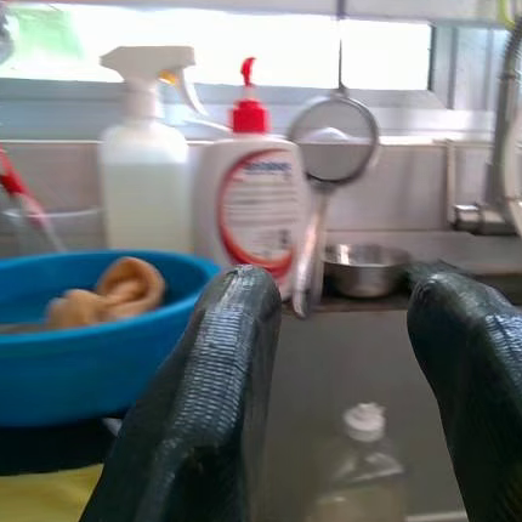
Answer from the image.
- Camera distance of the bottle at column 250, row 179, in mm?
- 374 millimetres
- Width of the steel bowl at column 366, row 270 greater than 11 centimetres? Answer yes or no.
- no
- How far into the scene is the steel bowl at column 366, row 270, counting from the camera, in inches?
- 16.0 inches
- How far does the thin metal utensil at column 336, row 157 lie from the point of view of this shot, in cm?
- 42.0 centimetres
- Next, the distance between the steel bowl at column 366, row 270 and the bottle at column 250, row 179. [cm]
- 11.8 centimetres
